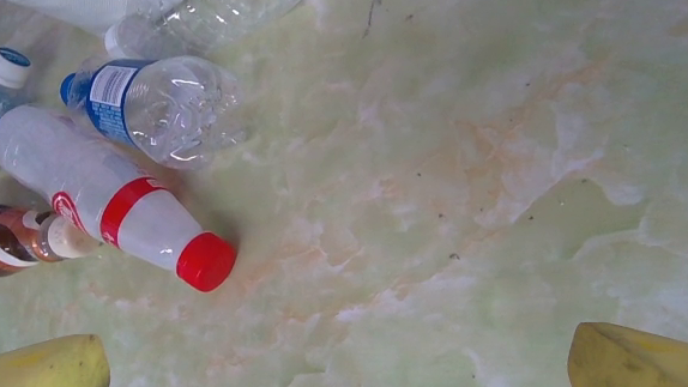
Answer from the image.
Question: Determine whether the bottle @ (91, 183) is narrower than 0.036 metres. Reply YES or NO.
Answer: NO

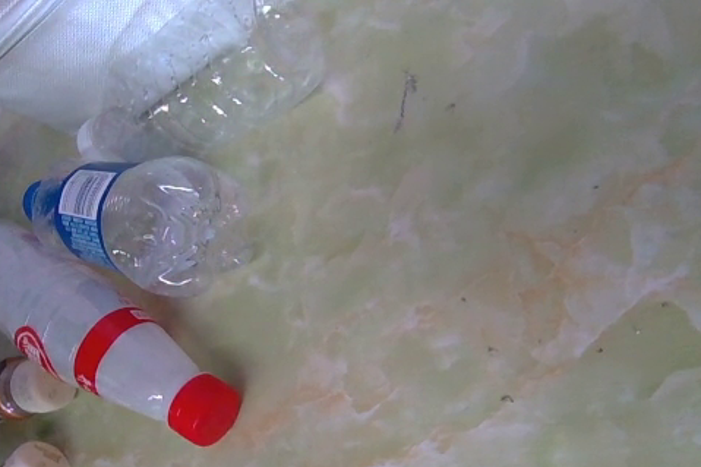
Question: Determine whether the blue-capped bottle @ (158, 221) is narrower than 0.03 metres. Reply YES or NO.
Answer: NO

